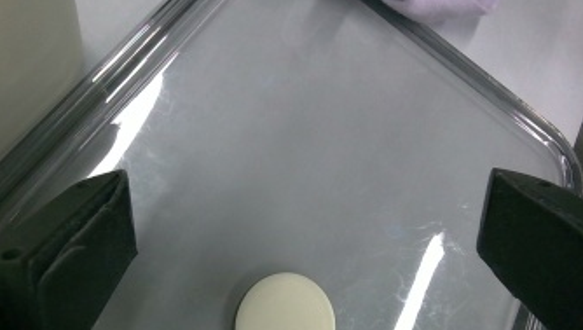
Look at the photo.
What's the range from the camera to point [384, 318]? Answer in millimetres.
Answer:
144 mm
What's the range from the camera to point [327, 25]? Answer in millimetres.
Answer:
170 mm
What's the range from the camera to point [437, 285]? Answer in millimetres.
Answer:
156 mm
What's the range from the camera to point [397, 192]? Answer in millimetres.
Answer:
161 mm
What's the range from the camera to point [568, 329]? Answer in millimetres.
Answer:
71 mm
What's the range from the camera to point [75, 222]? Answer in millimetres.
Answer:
65 mm
